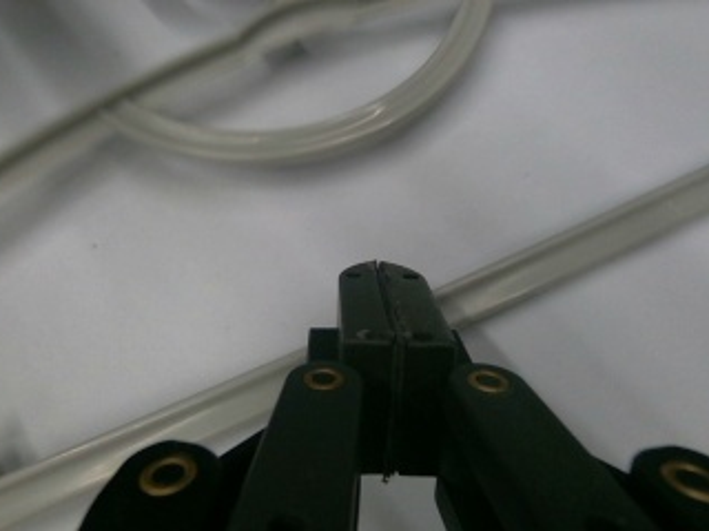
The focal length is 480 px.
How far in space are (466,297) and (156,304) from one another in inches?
3.15

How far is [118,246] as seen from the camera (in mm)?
130

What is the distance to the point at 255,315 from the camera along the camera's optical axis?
12.2cm

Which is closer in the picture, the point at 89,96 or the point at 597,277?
the point at 597,277

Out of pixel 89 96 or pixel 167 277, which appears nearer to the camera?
pixel 167 277

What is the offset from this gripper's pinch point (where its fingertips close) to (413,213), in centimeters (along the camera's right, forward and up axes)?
(1.3, 2.0, 2.1)

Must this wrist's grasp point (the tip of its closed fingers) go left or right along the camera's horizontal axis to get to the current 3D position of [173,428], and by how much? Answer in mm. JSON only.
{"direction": "left", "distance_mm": 43}

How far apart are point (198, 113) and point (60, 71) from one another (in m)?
0.05

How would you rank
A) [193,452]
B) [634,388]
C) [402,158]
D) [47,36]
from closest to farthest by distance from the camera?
[193,452] < [634,388] < [402,158] < [47,36]

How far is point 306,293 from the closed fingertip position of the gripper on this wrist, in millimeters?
19

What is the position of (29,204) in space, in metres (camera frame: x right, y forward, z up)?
(-0.095, 0.135, 0.018)

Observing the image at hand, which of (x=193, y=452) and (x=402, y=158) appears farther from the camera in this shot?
(x=402, y=158)

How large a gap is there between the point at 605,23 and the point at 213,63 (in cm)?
12.6

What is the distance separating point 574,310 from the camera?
121 mm

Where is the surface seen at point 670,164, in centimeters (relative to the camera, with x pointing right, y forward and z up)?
(8.7, 13.6, 2.8)

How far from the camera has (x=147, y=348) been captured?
0.12m

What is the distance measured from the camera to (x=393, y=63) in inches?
6.01

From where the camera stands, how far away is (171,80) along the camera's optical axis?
15.1cm

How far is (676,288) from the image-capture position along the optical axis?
123mm

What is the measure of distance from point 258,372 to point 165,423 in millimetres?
24

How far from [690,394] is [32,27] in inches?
8.91

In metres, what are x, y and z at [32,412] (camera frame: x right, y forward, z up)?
(-0.079, 0.114, -0.036)

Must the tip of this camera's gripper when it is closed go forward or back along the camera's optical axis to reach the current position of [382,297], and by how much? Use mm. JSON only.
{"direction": "back", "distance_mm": 28}

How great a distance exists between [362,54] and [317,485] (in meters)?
0.14

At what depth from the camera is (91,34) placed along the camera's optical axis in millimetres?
160

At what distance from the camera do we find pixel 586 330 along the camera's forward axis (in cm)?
11.9

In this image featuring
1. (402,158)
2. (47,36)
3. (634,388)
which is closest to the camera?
(634,388)
